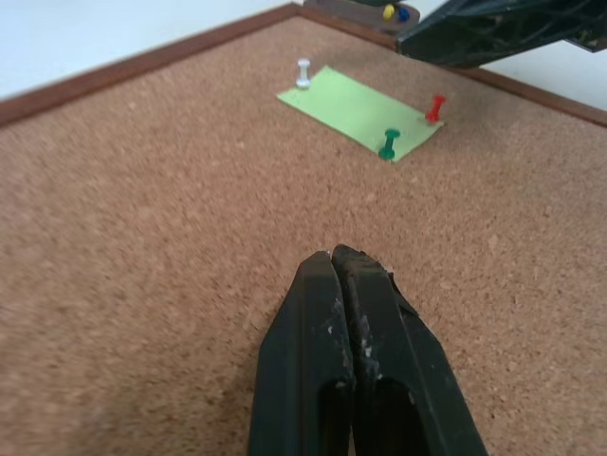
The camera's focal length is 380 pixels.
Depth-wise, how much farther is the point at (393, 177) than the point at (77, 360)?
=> 68 mm
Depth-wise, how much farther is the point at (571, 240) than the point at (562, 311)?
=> 25 mm
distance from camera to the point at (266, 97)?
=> 197 mm
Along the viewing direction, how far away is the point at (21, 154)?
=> 144 mm
